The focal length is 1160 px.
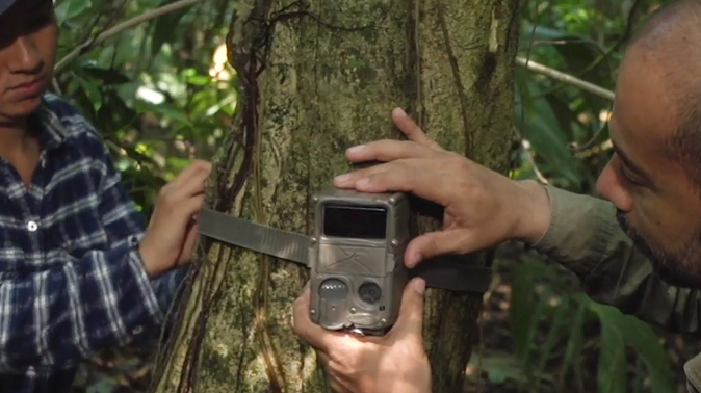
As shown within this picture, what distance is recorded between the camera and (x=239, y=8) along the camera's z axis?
77.0 inches

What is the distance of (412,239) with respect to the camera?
1878 mm

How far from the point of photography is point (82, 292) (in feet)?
6.83

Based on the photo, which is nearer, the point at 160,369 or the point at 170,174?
the point at 160,369

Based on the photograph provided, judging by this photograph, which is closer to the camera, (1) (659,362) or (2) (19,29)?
(2) (19,29)

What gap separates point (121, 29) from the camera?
2.87 meters

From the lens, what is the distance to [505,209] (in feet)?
6.52

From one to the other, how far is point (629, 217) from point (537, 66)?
4.25 feet

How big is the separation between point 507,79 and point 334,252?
500 millimetres

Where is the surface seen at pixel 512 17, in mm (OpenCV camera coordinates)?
(281, -312, 2022)

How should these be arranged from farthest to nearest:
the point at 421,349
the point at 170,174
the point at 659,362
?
1. the point at 170,174
2. the point at 659,362
3. the point at 421,349

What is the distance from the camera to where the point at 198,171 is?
209cm

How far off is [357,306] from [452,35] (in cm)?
50

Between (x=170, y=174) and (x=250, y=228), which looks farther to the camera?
(x=170, y=174)

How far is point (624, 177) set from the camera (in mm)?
1909

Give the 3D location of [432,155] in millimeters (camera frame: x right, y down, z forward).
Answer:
(131, -66, 1857)

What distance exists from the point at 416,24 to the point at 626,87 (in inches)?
14.3

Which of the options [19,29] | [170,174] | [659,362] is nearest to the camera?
[19,29]

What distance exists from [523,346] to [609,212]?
1.00 meters

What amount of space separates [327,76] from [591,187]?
9.06 feet

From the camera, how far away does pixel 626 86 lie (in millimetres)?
1816

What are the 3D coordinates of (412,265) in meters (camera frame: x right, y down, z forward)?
(0.10, 0.11, 1.85)

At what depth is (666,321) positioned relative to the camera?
7.78 ft
